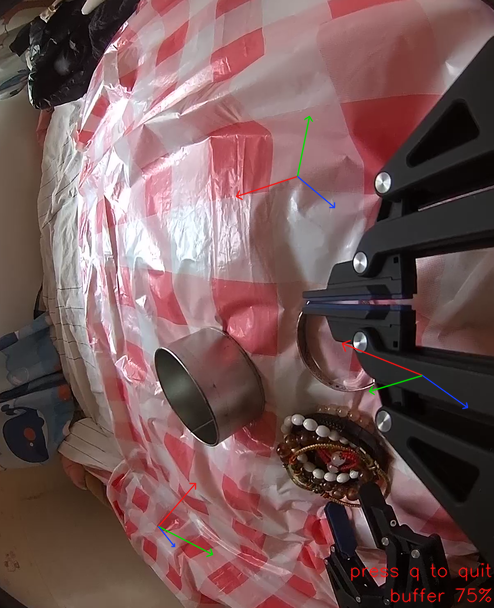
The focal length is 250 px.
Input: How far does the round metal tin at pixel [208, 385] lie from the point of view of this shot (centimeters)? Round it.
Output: 17
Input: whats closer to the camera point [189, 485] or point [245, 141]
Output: point [245, 141]
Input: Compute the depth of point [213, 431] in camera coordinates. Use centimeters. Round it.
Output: 21
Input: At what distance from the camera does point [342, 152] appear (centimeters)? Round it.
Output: 11
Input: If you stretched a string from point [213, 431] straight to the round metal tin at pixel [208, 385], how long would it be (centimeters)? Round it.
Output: 8
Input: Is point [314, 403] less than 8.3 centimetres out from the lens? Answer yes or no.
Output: No.
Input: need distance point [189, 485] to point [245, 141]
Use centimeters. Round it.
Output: 40
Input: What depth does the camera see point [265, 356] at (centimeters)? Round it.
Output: 18
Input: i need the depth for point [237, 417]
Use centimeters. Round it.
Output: 19
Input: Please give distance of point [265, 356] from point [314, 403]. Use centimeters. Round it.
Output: 5
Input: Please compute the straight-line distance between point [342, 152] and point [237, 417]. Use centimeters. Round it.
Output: 20
